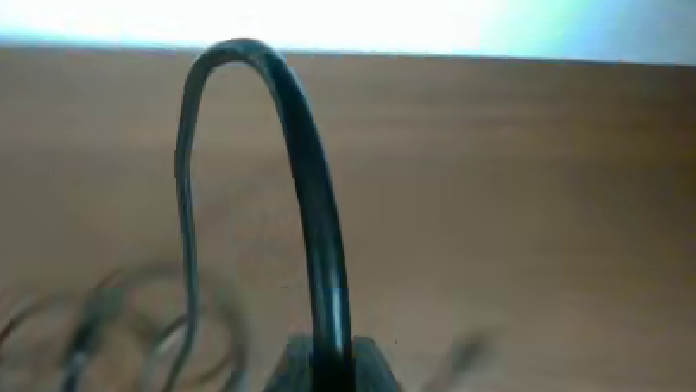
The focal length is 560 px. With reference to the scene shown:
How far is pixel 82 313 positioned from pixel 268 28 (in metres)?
0.387

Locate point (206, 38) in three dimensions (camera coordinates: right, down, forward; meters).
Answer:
(-0.182, -0.202, 0.703)

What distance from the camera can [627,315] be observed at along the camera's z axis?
24.15 inches

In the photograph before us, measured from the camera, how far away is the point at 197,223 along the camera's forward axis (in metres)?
0.598

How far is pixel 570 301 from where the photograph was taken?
0.612 metres

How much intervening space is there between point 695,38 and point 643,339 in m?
0.407

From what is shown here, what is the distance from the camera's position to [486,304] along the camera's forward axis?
0.600m

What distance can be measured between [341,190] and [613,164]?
34.3 cm

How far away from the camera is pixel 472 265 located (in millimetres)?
617

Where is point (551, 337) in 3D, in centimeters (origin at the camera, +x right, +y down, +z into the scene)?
(21.0, 14.5, 59.3)

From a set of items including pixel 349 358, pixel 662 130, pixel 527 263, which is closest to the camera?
pixel 349 358

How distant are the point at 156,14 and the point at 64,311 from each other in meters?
0.354

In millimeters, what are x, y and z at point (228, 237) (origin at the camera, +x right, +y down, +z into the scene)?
(-126, 43, 596)

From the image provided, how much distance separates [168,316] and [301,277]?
0.136m

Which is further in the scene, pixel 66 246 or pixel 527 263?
pixel 527 263

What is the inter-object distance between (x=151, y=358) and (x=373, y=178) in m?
0.298

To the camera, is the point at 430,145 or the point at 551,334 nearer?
the point at 551,334

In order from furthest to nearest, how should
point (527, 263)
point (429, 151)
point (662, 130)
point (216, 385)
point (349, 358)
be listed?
point (662, 130), point (429, 151), point (527, 263), point (216, 385), point (349, 358)

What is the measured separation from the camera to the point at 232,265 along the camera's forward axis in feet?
1.918

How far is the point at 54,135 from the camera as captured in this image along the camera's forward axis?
24.44 inches

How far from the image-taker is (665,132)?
72.7cm

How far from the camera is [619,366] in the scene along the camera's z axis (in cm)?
58.8

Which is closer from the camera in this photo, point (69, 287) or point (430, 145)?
point (69, 287)
